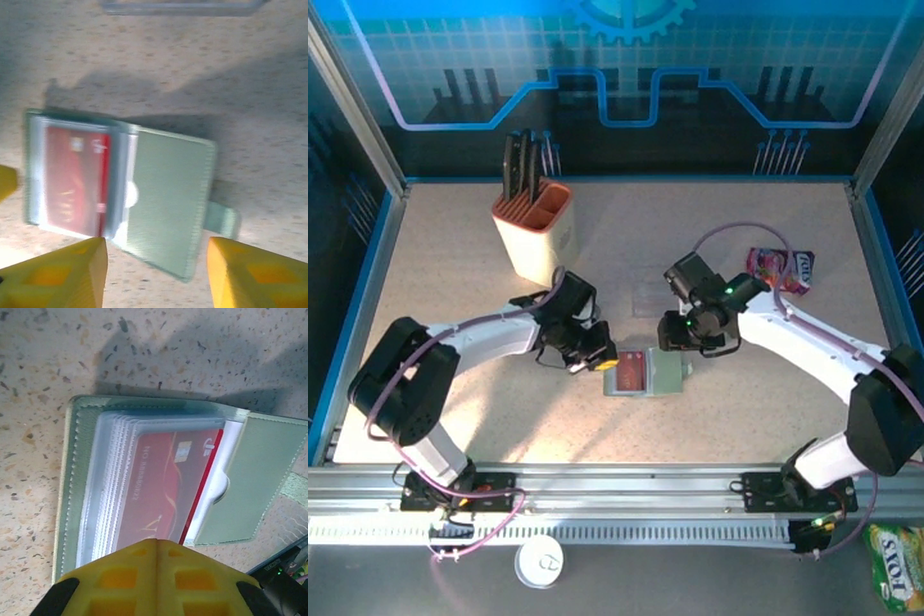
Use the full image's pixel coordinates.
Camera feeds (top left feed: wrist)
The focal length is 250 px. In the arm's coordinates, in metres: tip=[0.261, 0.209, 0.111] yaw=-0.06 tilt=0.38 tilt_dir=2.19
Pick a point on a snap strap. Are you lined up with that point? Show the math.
Snap strap: pixel (222, 218)
Where the gripper would land: (186, 186)
Error right in the image: about 0.026 m
Error up in the image: about -0.027 m
Image right, in the arm's axes = (cos(yaw), sin(yaw)) = (cos(-0.06), sin(-0.06)) = (0.998, -0.060)
Image up, in the arm's axes = (-sin(yaw), cos(yaw)) = (0.060, 0.998)
Move = error right * image right + error up * image up = 0.026 * (0.998, -0.060) + (-0.027) * (0.060, 0.998) = (0.024, -0.029) m
New position = tip + move = (0.261, 0.209) + (0.024, -0.029) = (0.285, 0.180) m
Distance to move = sqrt(0.024^2 + (-0.029)^2) = 0.038 m
Lined up (within 0.02 m)? 0.038 >= 0.02, so no
